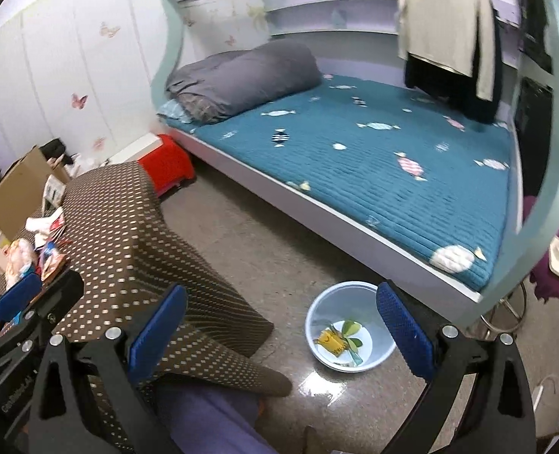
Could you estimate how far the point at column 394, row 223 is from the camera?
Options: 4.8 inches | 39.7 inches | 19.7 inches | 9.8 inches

19.7 inches

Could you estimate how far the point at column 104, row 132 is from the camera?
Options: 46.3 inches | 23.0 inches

46.3 inches

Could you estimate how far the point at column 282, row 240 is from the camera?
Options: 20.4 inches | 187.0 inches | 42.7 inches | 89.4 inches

42.7 inches

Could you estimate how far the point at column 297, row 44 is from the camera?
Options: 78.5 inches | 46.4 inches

46.4 inches

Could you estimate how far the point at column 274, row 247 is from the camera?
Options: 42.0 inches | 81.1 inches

42.0 inches

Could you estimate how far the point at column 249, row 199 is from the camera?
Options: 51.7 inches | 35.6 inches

51.7 inches

